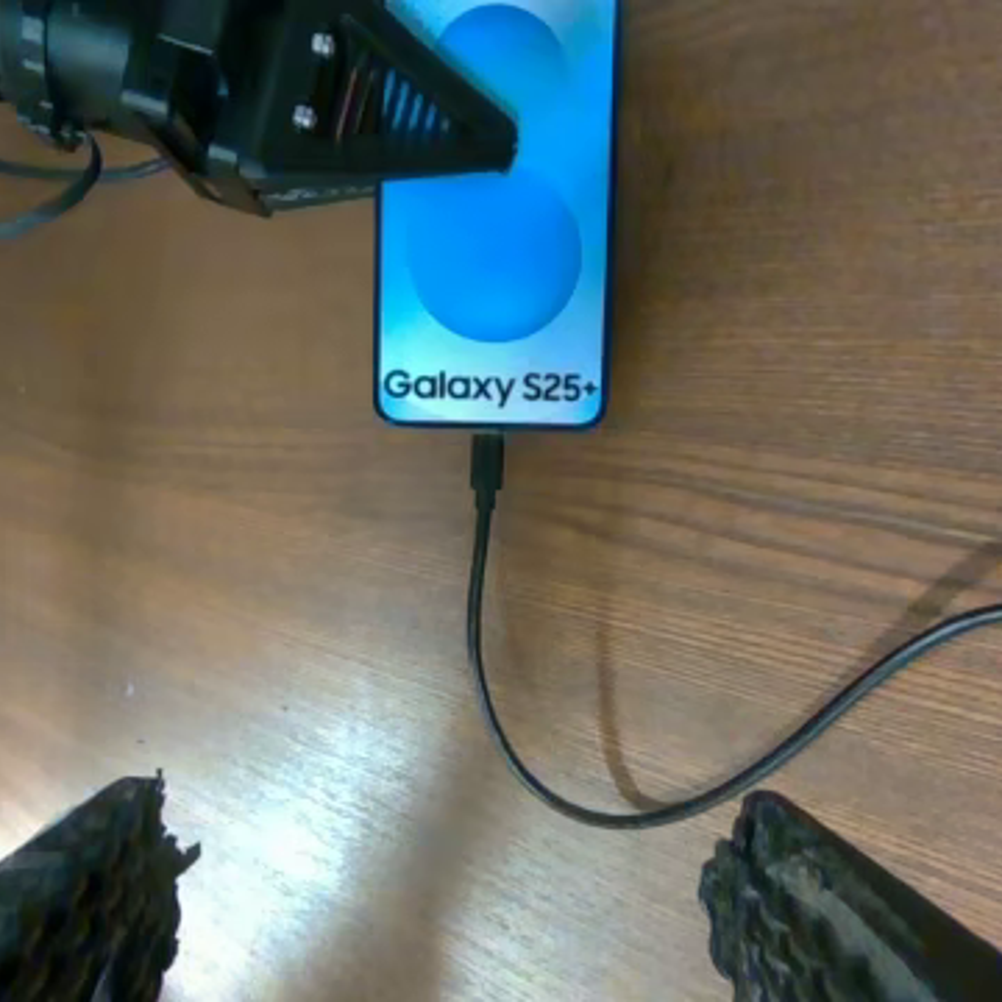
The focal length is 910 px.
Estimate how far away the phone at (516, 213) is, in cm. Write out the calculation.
Actual span: about 7.2 cm
Edge pixels: (378, 209), (609, 216)
Apparent span = sqrt((609 - 378)^2 + (216 - 209)^2) = 231 px
Depth = focal length * actual span / apparent span = 910 * 7.2 / 231 = 28.4 cm
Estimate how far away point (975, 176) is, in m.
0.235
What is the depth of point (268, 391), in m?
0.433
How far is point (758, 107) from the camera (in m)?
0.273
